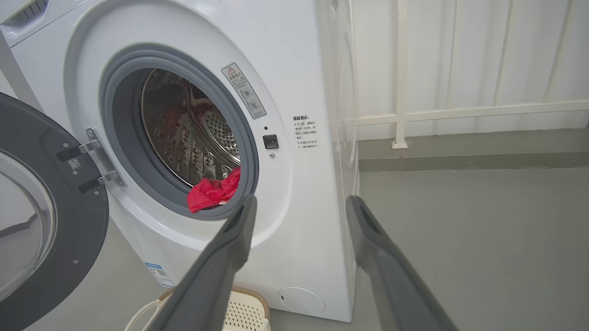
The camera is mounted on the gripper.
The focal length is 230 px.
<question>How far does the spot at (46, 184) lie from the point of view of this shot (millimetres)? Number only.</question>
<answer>384</answer>
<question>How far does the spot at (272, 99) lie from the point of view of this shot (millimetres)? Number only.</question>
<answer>302</answer>
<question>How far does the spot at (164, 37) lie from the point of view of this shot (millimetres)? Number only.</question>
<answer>305</answer>
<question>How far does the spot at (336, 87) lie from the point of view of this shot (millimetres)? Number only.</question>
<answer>298</answer>
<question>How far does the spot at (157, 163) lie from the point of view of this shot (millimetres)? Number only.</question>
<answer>512</answer>
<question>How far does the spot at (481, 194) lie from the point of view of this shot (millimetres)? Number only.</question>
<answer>805</answer>
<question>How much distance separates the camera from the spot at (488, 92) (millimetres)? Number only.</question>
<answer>874</answer>
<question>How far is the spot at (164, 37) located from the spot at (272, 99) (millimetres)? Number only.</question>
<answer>177</answer>
